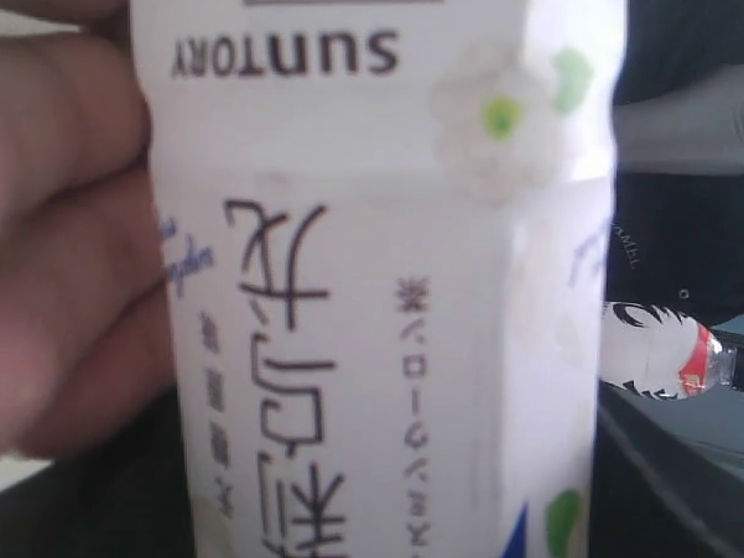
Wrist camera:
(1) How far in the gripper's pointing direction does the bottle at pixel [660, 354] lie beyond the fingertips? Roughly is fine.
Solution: ~0.27 meters
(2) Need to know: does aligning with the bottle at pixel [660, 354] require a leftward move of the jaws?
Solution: No
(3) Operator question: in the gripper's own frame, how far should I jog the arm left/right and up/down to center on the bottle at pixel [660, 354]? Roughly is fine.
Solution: Right by 0.19 meters and down by 0.16 meters
